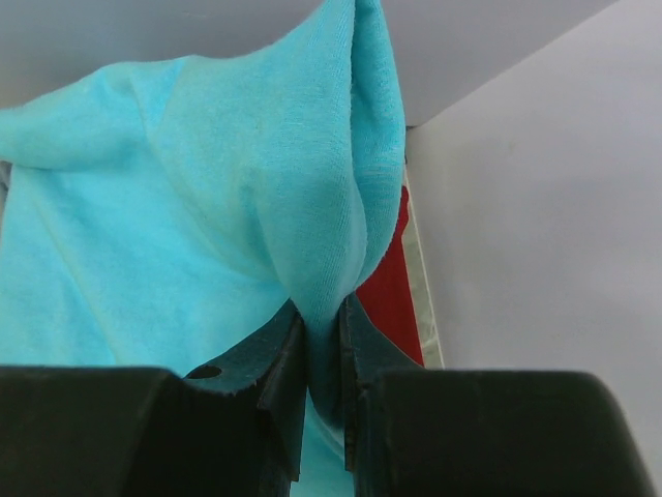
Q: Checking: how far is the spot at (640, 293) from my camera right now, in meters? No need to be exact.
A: Around 0.27 m.
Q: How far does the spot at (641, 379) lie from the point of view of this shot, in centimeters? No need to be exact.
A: Somewhere near 27 cm.
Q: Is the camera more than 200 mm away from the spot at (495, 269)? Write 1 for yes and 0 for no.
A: 1
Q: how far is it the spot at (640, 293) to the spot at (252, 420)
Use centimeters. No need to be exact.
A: Approximately 30 cm.
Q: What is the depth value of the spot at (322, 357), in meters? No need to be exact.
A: Approximately 0.12 m.
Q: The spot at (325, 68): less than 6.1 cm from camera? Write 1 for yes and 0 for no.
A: 0
